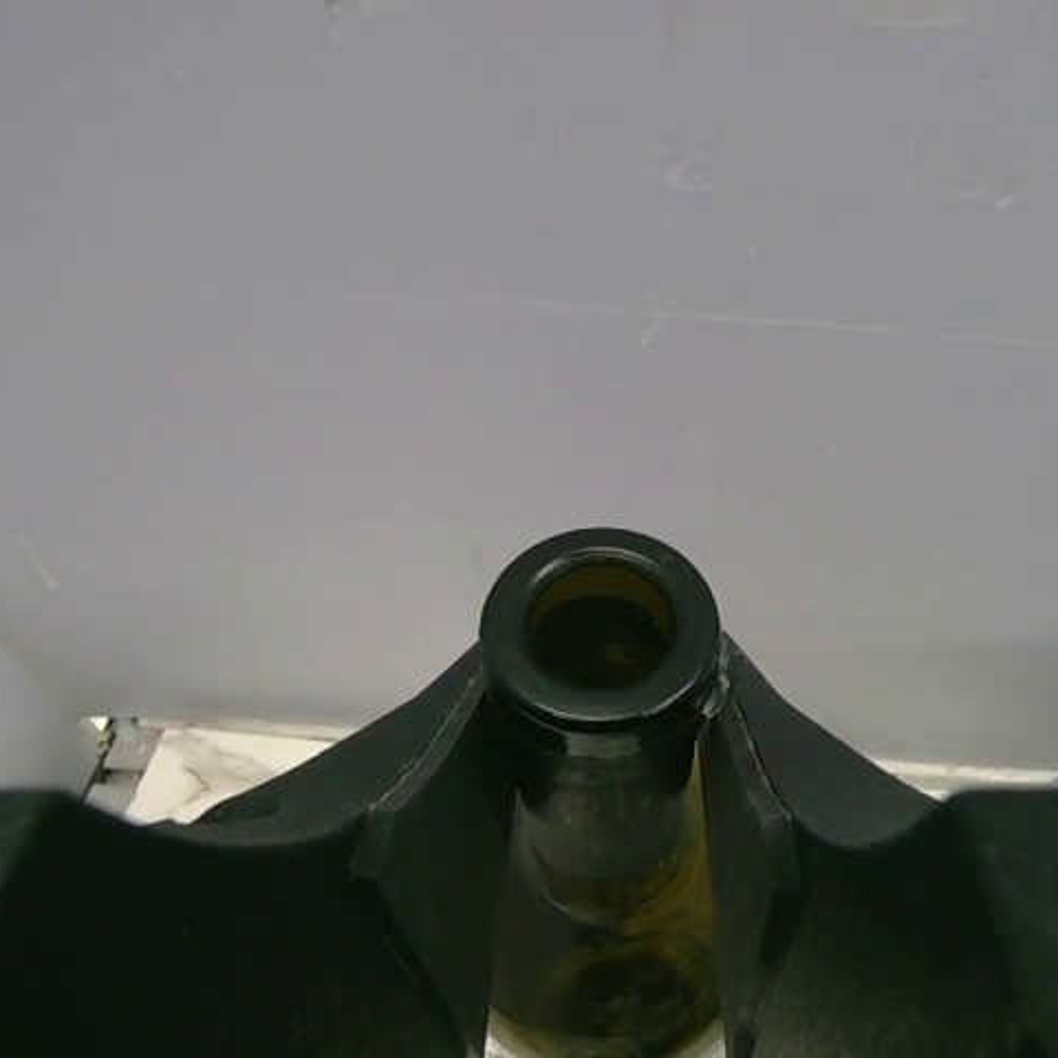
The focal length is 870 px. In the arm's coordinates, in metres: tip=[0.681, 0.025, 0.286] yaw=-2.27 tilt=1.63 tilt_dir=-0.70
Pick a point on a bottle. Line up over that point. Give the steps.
Bottle: at (600, 627)
Going straight down, the gripper lands at: (609, 649)
Offset right in the image ≈ -0.001 m
Offset up in the image ≈ -0.009 m (measured parallel to the ground, though from here the point appears above the landing spot)
Image right, in the arm's axes = (cos(yaw), sin(yaw)) = (cos(-2.27), sin(-2.27)) = (-0.644, -0.765)
Image up, in the arm's axes = (-sin(yaw), cos(yaw)) = (0.765, -0.644)
Move = offset right * image right + offset up * image up = -0.001 * (-0.644, -0.765) + (-0.009) * (0.765, -0.644) = (-0.006, 0.007) m
New position = tip + move = (0.681, 0.025) + (-0.006, 0.007) = (0.675, 0.032) m
Distance to move = sqrt((-0.006)^2 + 0.007^2) = 0.009 m
Lined up before the move (within 0.02 m)? 0.009 < 0.02, so yes
